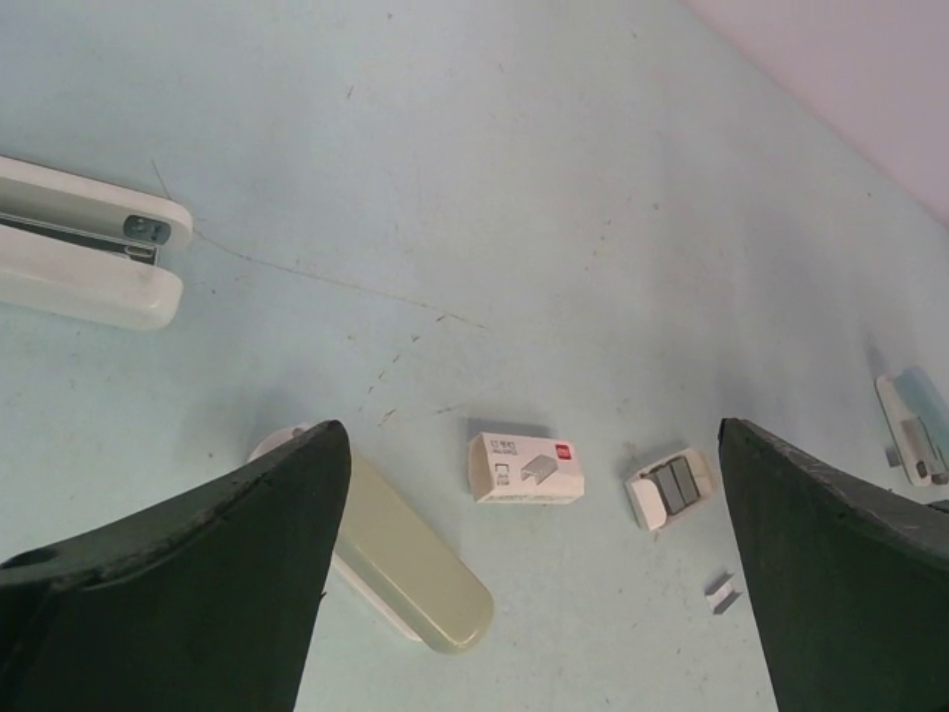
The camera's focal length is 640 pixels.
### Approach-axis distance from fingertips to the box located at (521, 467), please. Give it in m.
0.070 metres

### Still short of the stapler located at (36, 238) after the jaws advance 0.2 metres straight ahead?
no

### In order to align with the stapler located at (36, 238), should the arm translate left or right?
left

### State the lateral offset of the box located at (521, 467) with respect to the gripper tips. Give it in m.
0.007 metres left

